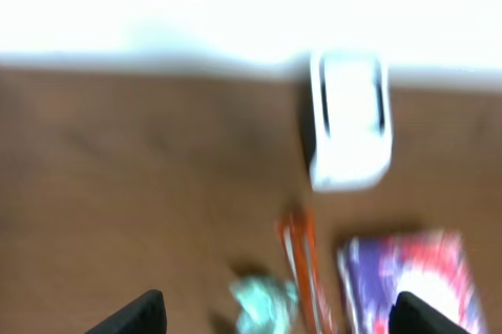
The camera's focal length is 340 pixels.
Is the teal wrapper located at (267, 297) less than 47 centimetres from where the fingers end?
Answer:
Yep.
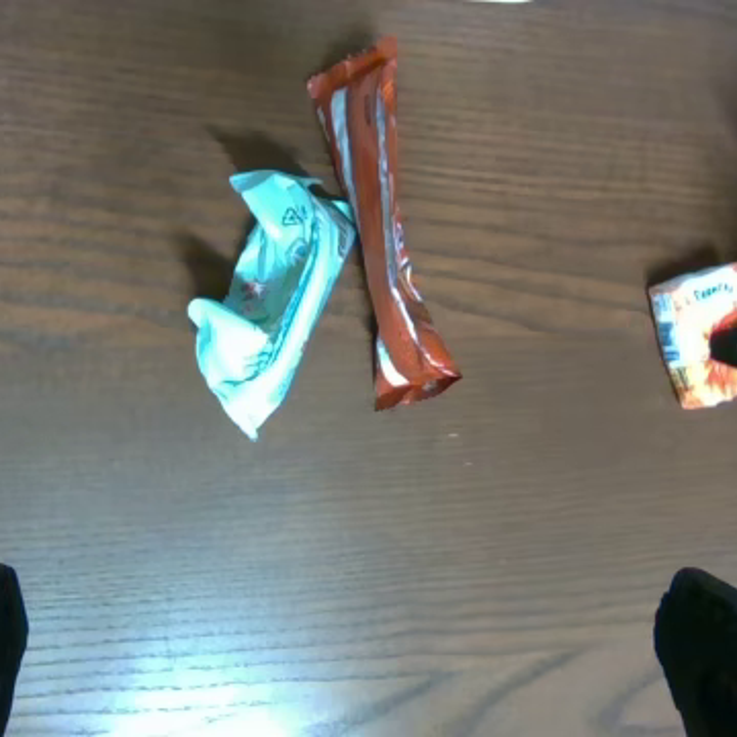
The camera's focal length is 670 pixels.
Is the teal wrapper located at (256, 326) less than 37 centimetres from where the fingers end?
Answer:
Yep.
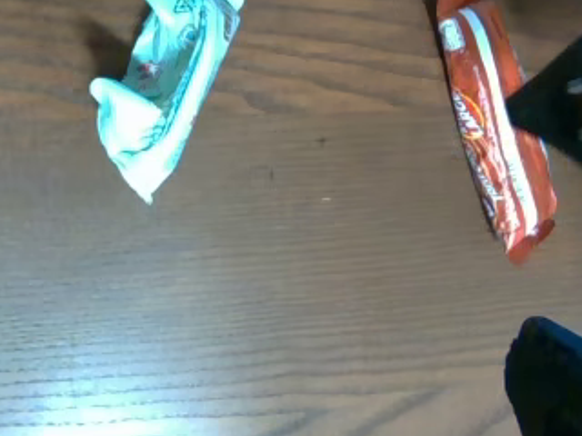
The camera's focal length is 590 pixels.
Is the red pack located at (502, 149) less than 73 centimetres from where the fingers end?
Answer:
Yep.
